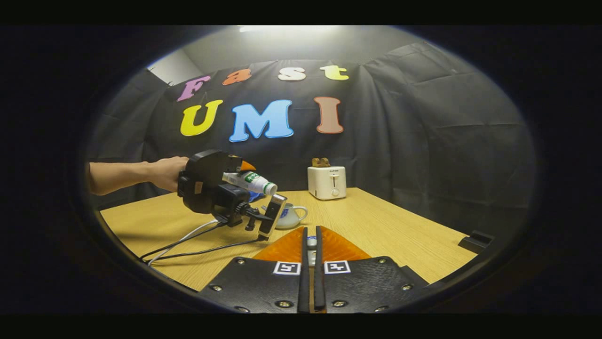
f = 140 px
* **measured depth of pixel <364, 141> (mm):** 742
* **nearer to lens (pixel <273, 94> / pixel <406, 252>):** pixel <406, 252>
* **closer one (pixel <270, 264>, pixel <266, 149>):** pixel <270, 264>
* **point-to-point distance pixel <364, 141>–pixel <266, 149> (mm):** 559
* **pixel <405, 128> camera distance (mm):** 600
